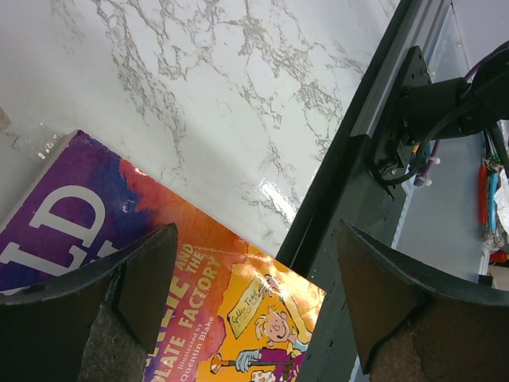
how far the Roald Dahl book at (239,320) from gripper fingers
roughly 6.3 centimeters

